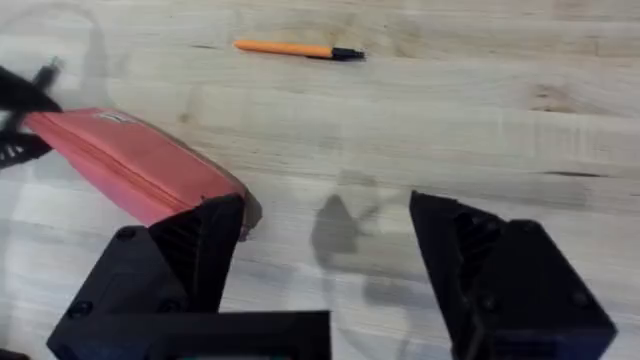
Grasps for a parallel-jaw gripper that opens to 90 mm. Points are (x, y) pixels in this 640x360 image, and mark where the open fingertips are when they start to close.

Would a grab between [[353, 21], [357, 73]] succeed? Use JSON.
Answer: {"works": false, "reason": "off_balance"}

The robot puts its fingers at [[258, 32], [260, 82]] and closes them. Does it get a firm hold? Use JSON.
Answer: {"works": false, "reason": "off_balance"}

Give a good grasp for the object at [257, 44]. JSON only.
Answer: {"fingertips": [[299, 65], [305, 39]]}

